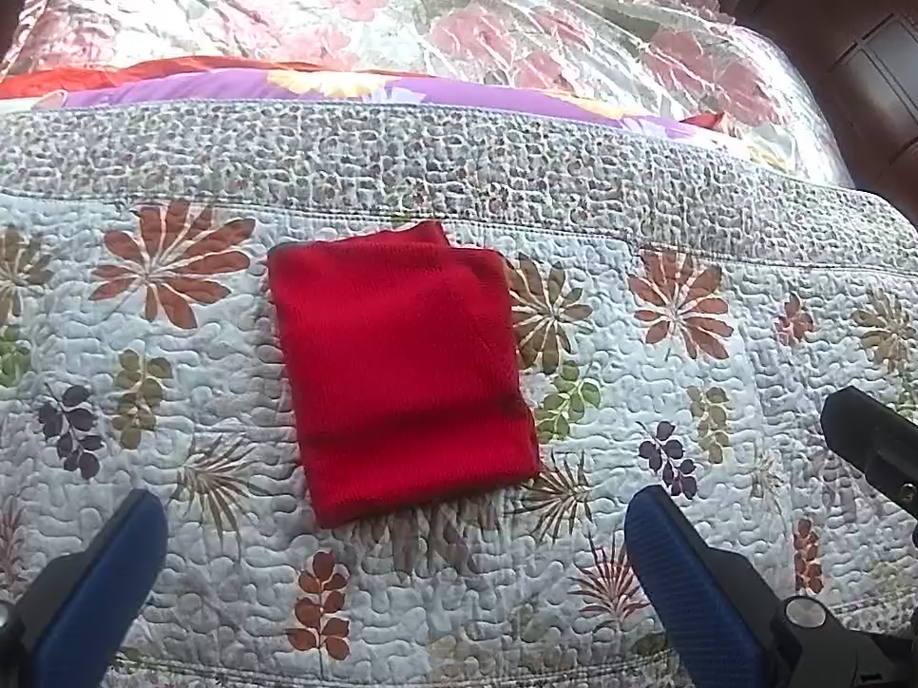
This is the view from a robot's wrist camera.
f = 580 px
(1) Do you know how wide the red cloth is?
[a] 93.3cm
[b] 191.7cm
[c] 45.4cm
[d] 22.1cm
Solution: [d] 22.1cm
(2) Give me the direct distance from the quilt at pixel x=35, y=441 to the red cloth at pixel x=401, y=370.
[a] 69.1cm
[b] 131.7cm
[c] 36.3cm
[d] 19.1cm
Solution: [c] 36.3cm
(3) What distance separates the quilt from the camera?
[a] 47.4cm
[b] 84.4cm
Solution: [a] 47.4cm
